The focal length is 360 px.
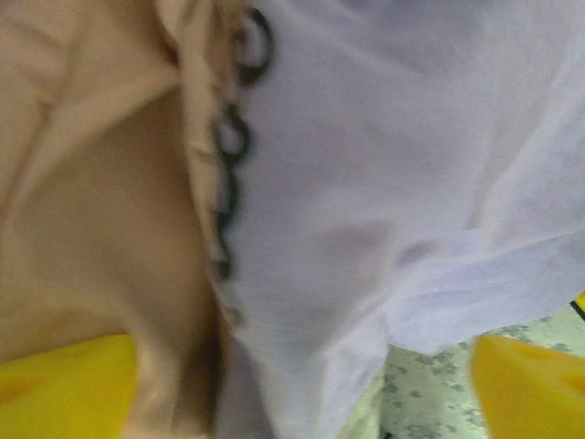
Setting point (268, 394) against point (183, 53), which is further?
point (268, 394)

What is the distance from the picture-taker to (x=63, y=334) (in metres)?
0.080

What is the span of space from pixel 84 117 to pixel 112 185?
0.016 meters

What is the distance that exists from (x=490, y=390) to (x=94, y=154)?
0.106 metres

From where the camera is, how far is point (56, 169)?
7.0 centimetres

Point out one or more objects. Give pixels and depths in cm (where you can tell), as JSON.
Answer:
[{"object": "pink garment", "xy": [92, 228], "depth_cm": 7.9}, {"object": "T-shirt", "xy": [384, 182]}]

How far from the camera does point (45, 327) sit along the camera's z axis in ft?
0.251

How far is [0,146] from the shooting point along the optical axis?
2.49 inches

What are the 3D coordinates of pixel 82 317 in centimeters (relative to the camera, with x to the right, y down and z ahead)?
(-4.9, 2.2, 8.1)

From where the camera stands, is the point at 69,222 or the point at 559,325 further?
the point at 559,325

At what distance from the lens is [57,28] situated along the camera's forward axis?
6.6cm

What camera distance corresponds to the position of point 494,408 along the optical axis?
83 mm

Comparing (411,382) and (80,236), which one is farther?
(411,382)

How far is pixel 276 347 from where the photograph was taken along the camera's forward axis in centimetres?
10.2

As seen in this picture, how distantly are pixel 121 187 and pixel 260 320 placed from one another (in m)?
0.049

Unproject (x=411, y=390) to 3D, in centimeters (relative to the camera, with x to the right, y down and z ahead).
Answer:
(14.0, 20.7, 43.4)

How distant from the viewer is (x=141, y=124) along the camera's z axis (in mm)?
84

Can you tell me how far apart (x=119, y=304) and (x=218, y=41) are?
0.066m
